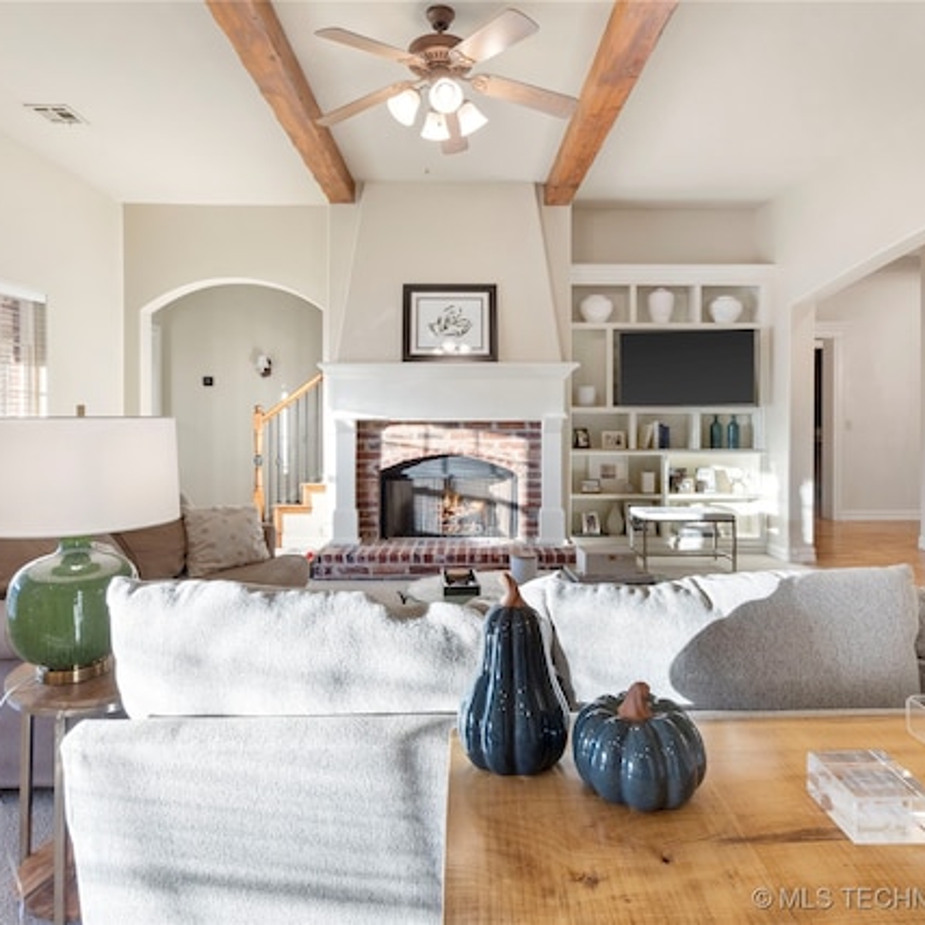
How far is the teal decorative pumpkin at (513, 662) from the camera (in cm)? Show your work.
Edges: (517, 583), (470, 762)
Physical size: about 24.2 cm
Size in the image = sqrt((517 - 470)^2 + (762 - 583)^2) = 185 px
Focal length: about 720 px
Depth = focal length * physical size / size in the image = 720 * 24.2 / 185 = 94.2 cm
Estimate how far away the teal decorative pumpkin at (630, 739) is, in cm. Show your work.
Edges: (569, 746), (705, 746)
Physical size: about 15.7 cm
Size in the image = 705 - 569 = 136 px
Depth = focal length * physical size / size in the image = 720 * 15.7 / 136 = 83.1 cm
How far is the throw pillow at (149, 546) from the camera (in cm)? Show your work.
Edges: (112, 538), (186, 538)
Physical size: about 32.8 cm
Size in the image = 186 - 112 = 74 px
Depth = focal length * physical size / size in the image = 720 * 32.8 / 74 = 319.1 cm
